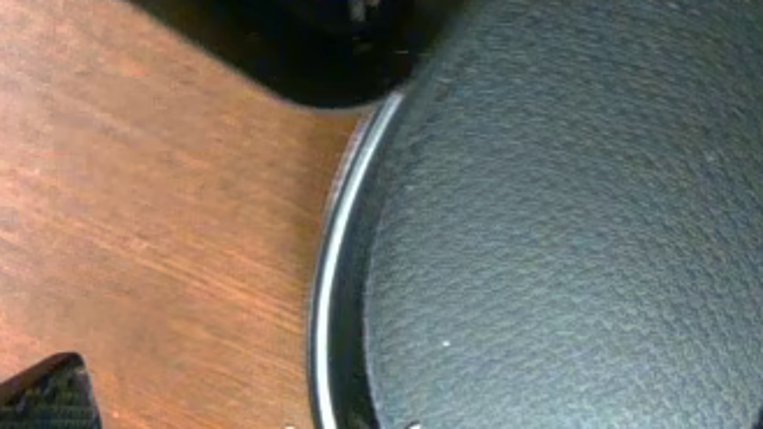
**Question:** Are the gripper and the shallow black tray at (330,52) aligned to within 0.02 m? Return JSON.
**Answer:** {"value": false}

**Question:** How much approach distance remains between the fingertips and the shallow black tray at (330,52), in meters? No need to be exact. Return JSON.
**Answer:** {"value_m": 0.12}

